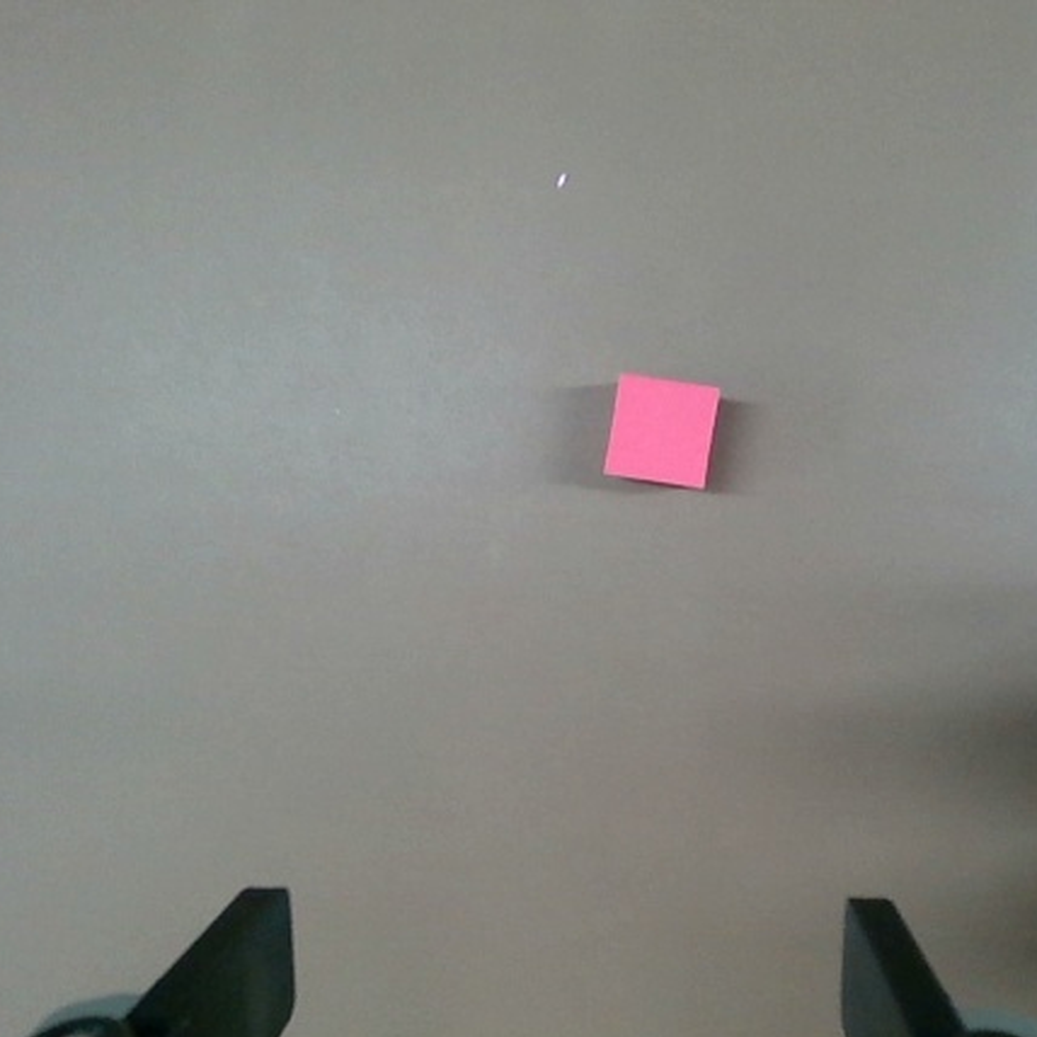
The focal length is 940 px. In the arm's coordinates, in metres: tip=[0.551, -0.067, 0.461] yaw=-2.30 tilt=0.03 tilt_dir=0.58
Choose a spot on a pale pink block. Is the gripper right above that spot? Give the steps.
Pale pink block: pixel (665, 417)
Spot straight below the gripper: (632, 628)
Offset right in the picture ≈ 0.023 m
Offset up in the picture ≈ 0.132 m
Picture right, in the arm's axes = (cos(yaw), sin(yaw)) = (cos(-2.30), sin(-2.30)) = (-0.666, -0.746)
Picture up, in the arm's axes = (-sin(yaw), cos(yaw)) = (0.746, -0.666)
Move = offset right · picture right + offset up · picture up = 0.023 · (-0.666, -0.746) + 0.132 · (0.746, -0.666) = (0.083, -0.105) m
Goal = tip + move = (0.551, -0.067) + (0.083, -0.105) = (0.634, -0.172) m
Distance to move = √(0.083² + (-0.105)²) = 0.134 m
Lined up (within 0.02 m)? 0.134 ≥ 0.02, so no
